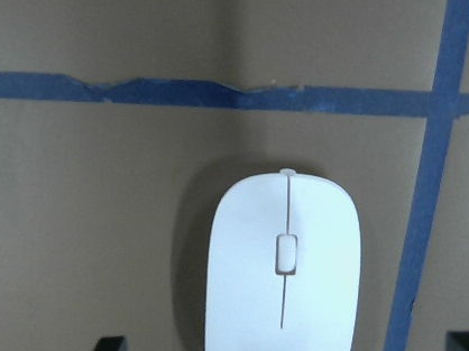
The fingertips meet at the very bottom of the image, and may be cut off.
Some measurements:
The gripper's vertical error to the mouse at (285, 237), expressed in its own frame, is 3 centimeters up.
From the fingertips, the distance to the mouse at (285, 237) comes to 4 centimeters.
